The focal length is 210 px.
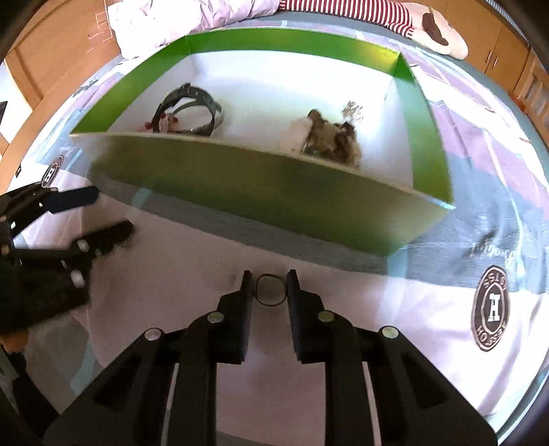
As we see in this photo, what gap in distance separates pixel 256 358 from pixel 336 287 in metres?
0.065

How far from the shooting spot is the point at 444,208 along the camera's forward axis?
0.063 m

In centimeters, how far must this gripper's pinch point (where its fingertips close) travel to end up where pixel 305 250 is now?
2.9

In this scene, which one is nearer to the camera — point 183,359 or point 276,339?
point 183,359

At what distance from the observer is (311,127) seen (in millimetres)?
124

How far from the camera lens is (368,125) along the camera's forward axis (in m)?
0.179

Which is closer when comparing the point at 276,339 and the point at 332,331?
the point at 332,331

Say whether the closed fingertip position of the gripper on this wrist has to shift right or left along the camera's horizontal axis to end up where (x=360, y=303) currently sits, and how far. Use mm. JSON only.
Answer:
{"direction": "right", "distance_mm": 54}

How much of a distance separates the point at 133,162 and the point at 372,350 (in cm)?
17.0

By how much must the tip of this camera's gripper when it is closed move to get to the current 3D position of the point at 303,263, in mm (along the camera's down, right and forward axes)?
(-11, 19, 0)

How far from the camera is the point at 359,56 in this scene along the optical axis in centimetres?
16.0

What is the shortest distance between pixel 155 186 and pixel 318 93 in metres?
0.196

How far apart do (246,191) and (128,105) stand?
0.617 ft

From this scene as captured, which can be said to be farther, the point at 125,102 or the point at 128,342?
the point at 125,102

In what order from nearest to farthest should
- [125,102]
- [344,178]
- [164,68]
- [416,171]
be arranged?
[344,178] → [416,171] → [125,102] → [164,68]

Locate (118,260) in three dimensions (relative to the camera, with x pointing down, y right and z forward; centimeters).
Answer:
(2.9, -12.1, 13.5)

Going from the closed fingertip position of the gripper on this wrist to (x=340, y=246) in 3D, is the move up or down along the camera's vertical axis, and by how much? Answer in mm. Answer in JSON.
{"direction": "up", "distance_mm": 22}

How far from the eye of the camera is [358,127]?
0.178 meters

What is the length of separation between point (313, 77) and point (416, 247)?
21.5 cm

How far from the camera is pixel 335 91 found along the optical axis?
0.673 ft

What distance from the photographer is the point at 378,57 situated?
0.496 feet

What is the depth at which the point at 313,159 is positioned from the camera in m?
0.073

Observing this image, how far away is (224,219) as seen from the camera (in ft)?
0.475

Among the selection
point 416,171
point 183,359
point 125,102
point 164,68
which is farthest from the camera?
point 164,68

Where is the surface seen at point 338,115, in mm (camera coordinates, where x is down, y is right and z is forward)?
(-110, 68, 186)

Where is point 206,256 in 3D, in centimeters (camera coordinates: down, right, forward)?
(2.2, -4.3, 13.5)

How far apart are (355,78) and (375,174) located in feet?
0.435
